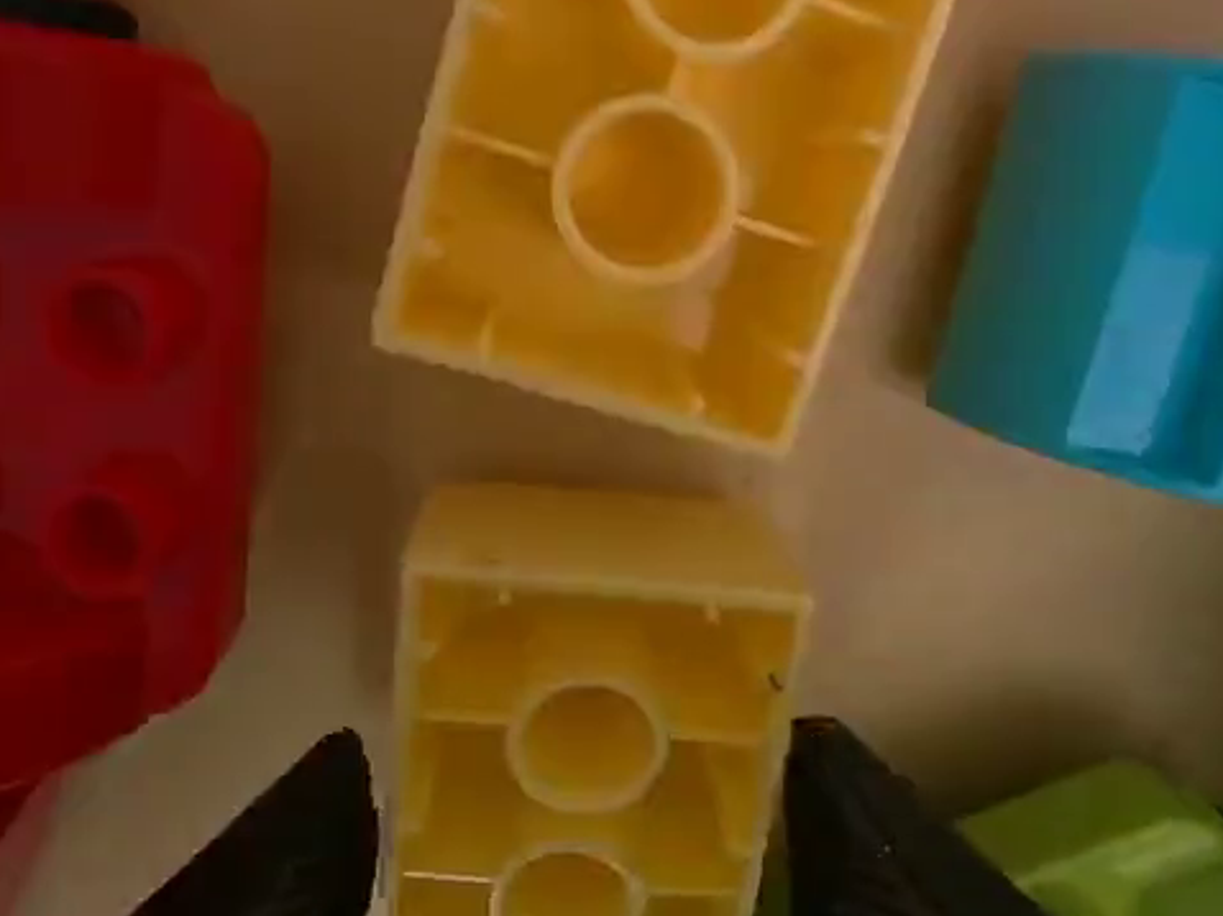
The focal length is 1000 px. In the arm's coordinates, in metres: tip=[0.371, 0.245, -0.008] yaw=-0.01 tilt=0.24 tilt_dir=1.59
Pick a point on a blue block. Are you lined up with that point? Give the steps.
Blue block: at (1162, 280)
Spot straight below the gripper: (584, 779)
Error right in the picture ≈ 0.046 m
Error up in the picture ≈ 0.047 m
Picture right, in the arm's axes = (cos(yaw), sin(yaw)) = (cos(-0.01), sin(-0.01)) = (1.000, -0.010)
Picture up, in the arm's axes = (-sin(yaw), cos(yaw)) = (0.010, 1.000)
Move = error right · picture right + error up · picture up = 0.046 · (1.000, -0.010) + 0.047 · (0.010, 1.000) = (0.046, 0.047) m
Target = tip + move = (0.371, 0.245) + (0.046, 0.047) = (0.417, 0.292) m
Distance to move = √(0.046² + 0.047²) = 0.066 m
Lined up (within 0.02 m)? 0.066 ≥ 0.02, so no
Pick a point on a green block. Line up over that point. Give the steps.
Green block: at (1144, 894)
Spot straight below the gripper: (584, 779)
Error right in the picture ≈ 0.055 m
Error up in the picture ≈ -0.012 m
Picture right, in the arm's axes = (cos(yaw), sin(yaw)) = (cos(-0.01), sin(-0.01)) = (1.000, -0.010)
Picture up, in the arm's axes = (-sin(yaw), cos(yaw)) = (0.010, 1.000)
Move = error right · picture right + error up · picture up = 0.055 · (1.000, -0.010) + (-0.012) · (0.010, 1.000) = (0.055, -0.013) m
Target = tip + move = (0.371, 0.245) + (0.055, -0.013) = (0.426, 0.232) m
Distance to move = √(0.055² + (-0.013)²) = 0.057 m
Lined up already (within 0.02 m)? 0.057 ≥ 0.02, so no
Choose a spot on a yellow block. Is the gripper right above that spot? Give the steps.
Yellow block: at (594, 561)
Spot straight below the gripper: (584, 779)
Error right in the picture ≈ 0.001 m
Error up in the picture ≈ 0.025 m
Picture right, in the arm's axes = (cos(yaw), sin(yaw)) = (cos(-0.01), sin(-0.01)) = (1.000, -0.010)
Picture up, in the arm's axes = (-sin(yaw), cos(yaw)) = (0.010, 1.000)
Move = error right · picture right + error up · picture up = 0.001 · (1.000, -0.010) + 0.025 · (0.010, 1.000) = (0.001, 0.025) m
Target = tip + move = (0.371, 0.245) + (0.001, 0.025) = (0.372, 0.270) m
Distance to move = √(0.001² + 0.025²) = 0.025 m
Lined up (within 0.02 m)? 0.025 ≥ 0.02, so no
